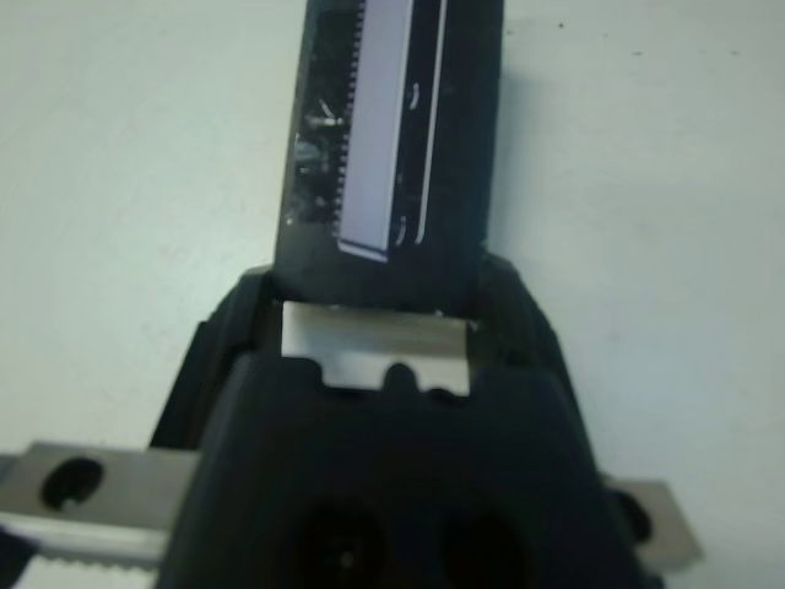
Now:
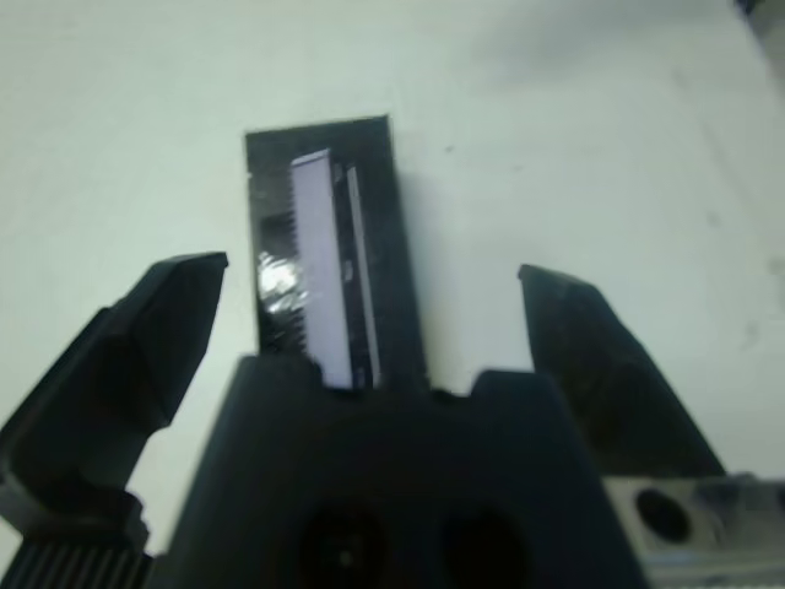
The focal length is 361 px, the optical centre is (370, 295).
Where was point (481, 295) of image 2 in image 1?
[569, 175]
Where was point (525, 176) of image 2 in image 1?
[657, 62]
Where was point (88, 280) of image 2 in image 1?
[165, 98]
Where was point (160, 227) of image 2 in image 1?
[241, 62]
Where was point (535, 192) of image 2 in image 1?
[666, 80]
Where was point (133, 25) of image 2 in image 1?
out of view
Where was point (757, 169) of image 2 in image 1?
out of view
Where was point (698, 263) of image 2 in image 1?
out of view
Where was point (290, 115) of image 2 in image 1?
out of view
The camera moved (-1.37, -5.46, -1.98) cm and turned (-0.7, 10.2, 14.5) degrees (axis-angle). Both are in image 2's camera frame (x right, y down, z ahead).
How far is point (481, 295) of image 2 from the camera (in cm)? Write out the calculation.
Same point in image 1: (569, 175)
Lens distortion: small
Without the rotation = (569, 175) rotated by (0.7, -10.2, -14.5) degrees = (460, 143)
Disparity in y = 143 - 295 = -152 px
Pixels from centre = 143 - 295 = -152 px
Depth = (focal length * move down - pixels from centre * move ahead) / disparity = (361 * (-5.46) - (-152) * (-1.98)) / (-152) = (-1971.06 - 300.96) / (-152) = -2272.02 / (-152) = 14.9 cm
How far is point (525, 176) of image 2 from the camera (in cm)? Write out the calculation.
Same point in image 1: (657, 62)
Lens distortion: small
Without the rotation = (657, 62) rotated by (0.7, -10.2, -14.5) degrees = (508, 28)
Disparity in y = 28 - 176 = -148 px
Pixels from centre = 28 - 295 = -267 px
Depth = (focal length * move down - pixels from centre * move ahead) / disparity = (361 * (-5.46) - (-267) * (-1.98)) / (-148) = (-1971.06 - 528.66) / (-148) = -2499.72 / (-148) = 16.9 cm
